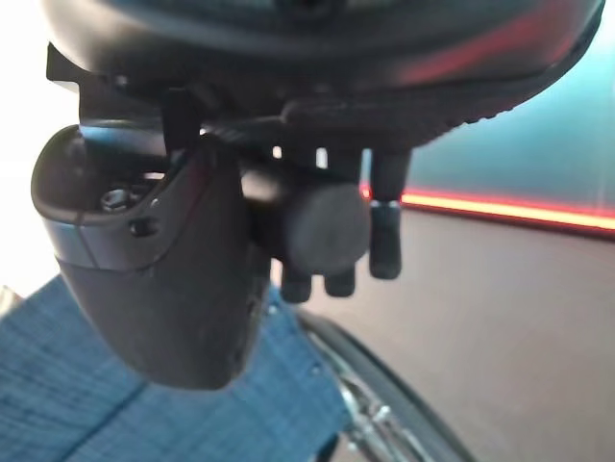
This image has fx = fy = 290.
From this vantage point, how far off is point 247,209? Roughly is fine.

approx. 83 millimetres

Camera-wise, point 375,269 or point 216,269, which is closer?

point 216,269

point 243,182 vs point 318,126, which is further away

point 243,182

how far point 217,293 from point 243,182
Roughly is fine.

approx. 34 millimetres

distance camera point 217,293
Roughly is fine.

approx. 72 millimetres

